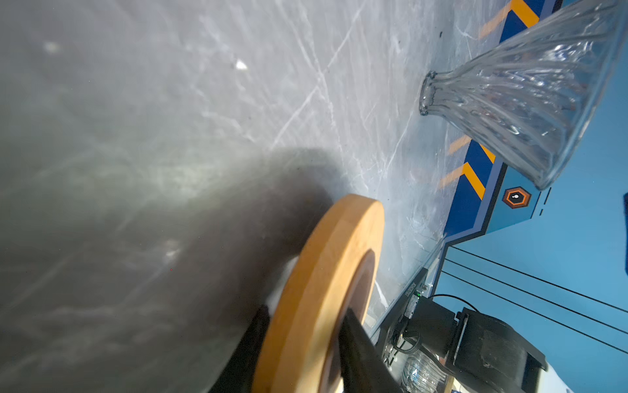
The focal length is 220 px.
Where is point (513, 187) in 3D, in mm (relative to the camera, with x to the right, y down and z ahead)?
(464, -9, 493)

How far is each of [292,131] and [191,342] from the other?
0.244 ft

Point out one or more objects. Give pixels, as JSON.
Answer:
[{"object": "clear grey ribbed dripper", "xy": [527, 95]}]

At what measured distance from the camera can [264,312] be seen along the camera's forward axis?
84 mm

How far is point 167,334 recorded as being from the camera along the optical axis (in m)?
0.065

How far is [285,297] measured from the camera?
63 mm

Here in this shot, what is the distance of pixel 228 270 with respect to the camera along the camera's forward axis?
0.075m

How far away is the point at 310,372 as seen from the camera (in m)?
0.063

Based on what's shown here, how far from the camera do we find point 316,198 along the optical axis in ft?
0.338

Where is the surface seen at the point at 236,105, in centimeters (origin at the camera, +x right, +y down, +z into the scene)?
(-2.0, -2.3, 6.4)

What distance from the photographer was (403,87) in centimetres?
14.6

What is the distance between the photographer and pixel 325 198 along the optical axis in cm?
10.9

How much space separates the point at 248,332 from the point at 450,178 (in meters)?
0.439

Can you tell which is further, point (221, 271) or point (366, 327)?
point (366, 327)

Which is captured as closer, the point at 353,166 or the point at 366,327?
the point at 353,166

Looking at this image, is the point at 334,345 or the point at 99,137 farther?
the point at 334,345

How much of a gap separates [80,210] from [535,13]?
2.409ft

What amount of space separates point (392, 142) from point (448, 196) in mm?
358
